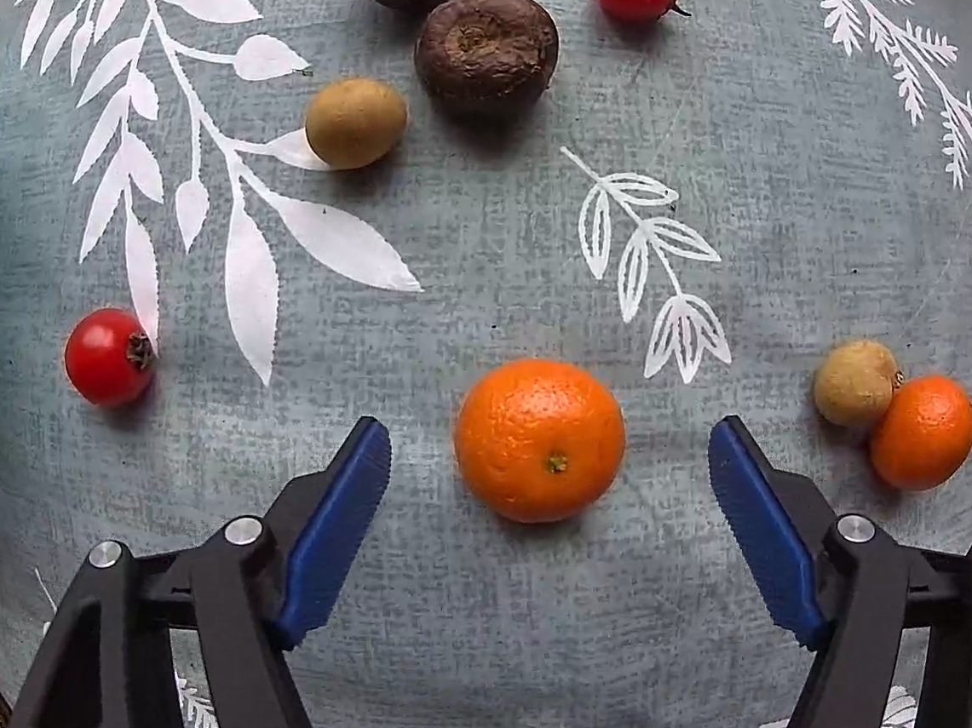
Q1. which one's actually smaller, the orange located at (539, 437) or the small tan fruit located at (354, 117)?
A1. The small tan fruit

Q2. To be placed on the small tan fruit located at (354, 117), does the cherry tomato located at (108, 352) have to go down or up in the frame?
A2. Up

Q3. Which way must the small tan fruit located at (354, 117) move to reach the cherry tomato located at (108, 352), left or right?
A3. Left

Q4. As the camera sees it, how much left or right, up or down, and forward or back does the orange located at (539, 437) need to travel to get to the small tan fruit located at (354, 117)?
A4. Left by 4.8 cm, up by 7.6 cm and forward by 1.6 cm

